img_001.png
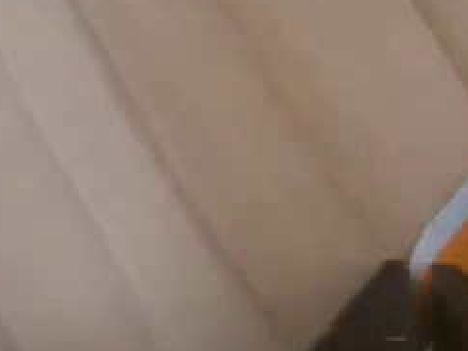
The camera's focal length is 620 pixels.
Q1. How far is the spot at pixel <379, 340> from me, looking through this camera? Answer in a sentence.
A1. The spot at pixel <379, 340> appears at a camera distance of 7.2 cm.

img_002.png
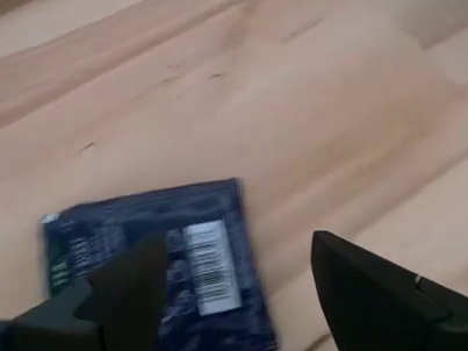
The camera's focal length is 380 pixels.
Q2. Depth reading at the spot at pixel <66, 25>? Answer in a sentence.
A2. The camera is separated from the spot at pixel <66, 25> by 16.3 cm.

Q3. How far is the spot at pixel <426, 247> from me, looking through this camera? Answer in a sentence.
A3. The camera sees the spot at pixel <426, 247> at a depth of 14.7 cm.

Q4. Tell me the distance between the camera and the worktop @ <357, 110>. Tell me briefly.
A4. From the lens, the worktop @ <357, 110> is about 16.4 cm away.

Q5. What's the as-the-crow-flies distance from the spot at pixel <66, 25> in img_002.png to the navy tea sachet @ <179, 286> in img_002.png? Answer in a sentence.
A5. Measured point to point, the spot at pixel <66, 25> in img_002.png and the navy tea sachet @ <179, 286> in img_002.png are 12.3 cm apart.

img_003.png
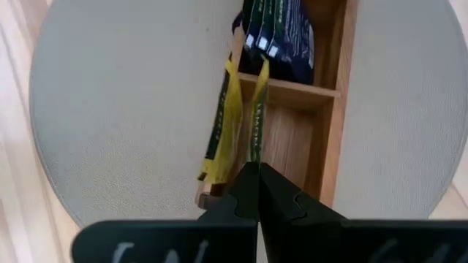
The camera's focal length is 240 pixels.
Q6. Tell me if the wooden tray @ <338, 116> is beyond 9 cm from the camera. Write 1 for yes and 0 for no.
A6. 1

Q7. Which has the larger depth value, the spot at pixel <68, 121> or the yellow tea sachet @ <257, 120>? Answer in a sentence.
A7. Between the spot at pixel <68, 121> and the yellow tea sachet @ <257, 120>, the one lying at greater depth is the spot at pixel <68, 121>.

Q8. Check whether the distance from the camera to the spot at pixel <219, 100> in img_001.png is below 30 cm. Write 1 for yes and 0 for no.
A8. 1

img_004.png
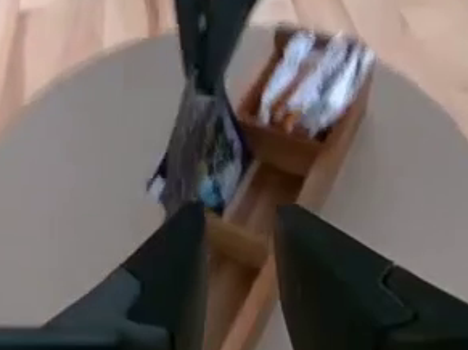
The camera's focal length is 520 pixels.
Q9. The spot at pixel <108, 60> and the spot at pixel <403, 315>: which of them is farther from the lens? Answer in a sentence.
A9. Of the spot at pixel <108, 60> and the spot at pixel <403, 315>, the one with the larger depth is the spot at pixel <108, 60>.

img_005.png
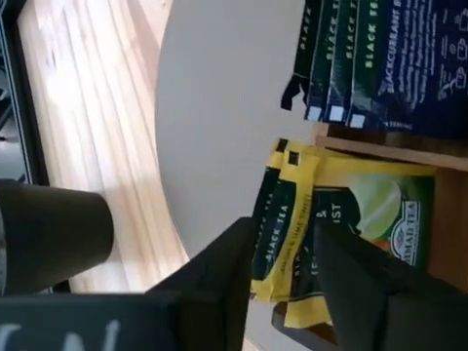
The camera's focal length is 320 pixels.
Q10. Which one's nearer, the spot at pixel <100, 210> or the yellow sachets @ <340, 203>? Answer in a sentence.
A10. Of the two, the spot at pixel <100, 210> and the yellow sachets @ <340, 203>, the one nearest the camera is the yellow sachets @ <340, 203>.

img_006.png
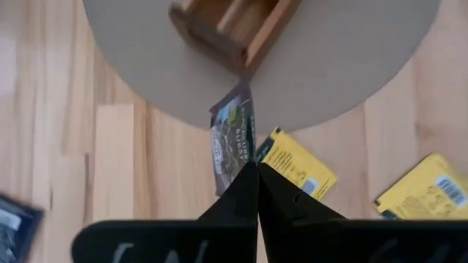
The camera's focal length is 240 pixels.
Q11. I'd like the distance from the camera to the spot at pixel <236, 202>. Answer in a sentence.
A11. From the lens, the spot at pixel <236, 202> is about 6.8 cm away.

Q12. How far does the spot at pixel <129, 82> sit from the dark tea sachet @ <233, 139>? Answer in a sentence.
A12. The distance separating the dark tea sachet @ <233, 139> and the spot at pixel <129, 82> is roughly 16.8 cm.

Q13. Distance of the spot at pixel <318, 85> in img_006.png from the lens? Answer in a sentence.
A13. The z-distance from the camera to the spot at pixel <318, 85> in img_006.png is 23.1 cm.

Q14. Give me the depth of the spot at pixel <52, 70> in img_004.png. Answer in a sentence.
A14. As far as I can tell, the spot at pixel <52, 70> in img_004.png is 46.2 cm from the camera.

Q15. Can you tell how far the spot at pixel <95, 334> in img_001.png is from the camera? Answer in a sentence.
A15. The camera's distance to the spot at pixel <95, 334> in img_001.png comes out to 10.3 cm.

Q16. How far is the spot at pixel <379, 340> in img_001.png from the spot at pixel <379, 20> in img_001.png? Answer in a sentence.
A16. The segment joining the spot at pixel <379, 340> in img_001.png and the spot at pixel <379, 20> in img_001.png has a length of 5.8 cm.

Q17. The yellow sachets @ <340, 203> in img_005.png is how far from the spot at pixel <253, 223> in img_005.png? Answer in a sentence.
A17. A string stretched from the spot at pixel <253, 223> in img_005.png to the yellow sachets @ <340, 203> in img_005.png would measure 3.5 cm.

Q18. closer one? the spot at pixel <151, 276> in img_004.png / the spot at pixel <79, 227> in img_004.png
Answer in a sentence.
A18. Measured from the camera, the closer of the spot at pixel <151, 276> in img_004.png and the spot at pixel <79, 227> in img_004.png is the spot at pixel <151, 276> in img_004.png.

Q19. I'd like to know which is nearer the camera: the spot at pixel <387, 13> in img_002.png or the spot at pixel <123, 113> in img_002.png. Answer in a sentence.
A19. Of the spot at pixel <123, 113> in img_002.png and the spot at pixel <387, 13> in img_002.png, the one nearer the lens is the spot at pixel <123, 113> in img_002.png.

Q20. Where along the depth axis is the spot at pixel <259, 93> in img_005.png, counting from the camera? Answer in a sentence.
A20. The camera sees the spot at pixel <259, 93> in img_005.png at a depth of 21.9 cm.

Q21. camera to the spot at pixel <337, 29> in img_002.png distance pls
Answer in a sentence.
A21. From the lens, the spot at pixel <337, 29> in img_002.png is about 17.7 cm away.

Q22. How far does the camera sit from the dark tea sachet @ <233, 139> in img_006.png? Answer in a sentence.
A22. The depth of the dark tea sachet @ <233, 139> in img_006.png is 13.5 cm.

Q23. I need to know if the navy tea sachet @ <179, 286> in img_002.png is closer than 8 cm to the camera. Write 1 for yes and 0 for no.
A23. 0

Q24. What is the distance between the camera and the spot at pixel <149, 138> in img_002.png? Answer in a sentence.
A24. As far as I can tell, the spot at pixel <149, 138> in img_002.png is 14.9 cm from the camera.

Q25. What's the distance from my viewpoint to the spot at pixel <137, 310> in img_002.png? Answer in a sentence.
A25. From where the picture was taken, the spot at pixel <137, 310> in img_002.png is about 7.5 cm away.

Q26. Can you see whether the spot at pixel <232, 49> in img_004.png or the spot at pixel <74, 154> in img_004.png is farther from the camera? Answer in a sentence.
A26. Checking the spot at pixel <232, 49> in img_004.png against the spot at pixel <74, 154> in img_004.png, the farther from the camera turns out to be the spot at pixel <74, 154> in img_004.png.

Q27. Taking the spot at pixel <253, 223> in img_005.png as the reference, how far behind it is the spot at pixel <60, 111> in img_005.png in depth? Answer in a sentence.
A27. The range offset of the spot at pixel <60, 111> in img_005.png beyond the spot at pixel <253, 223> in img_005.png is 30.9 cm.

